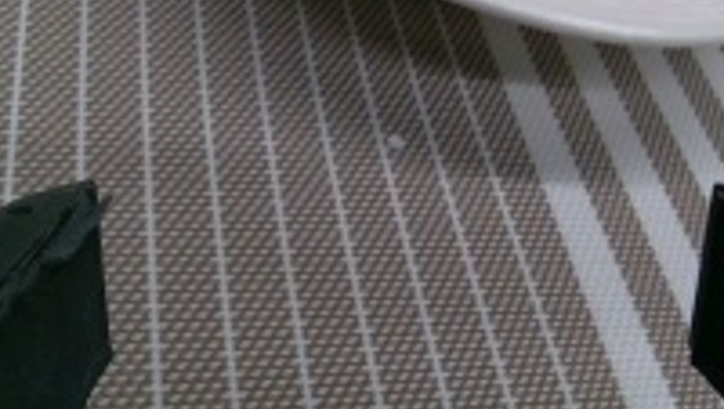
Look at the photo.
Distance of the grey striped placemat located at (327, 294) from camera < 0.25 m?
Yes
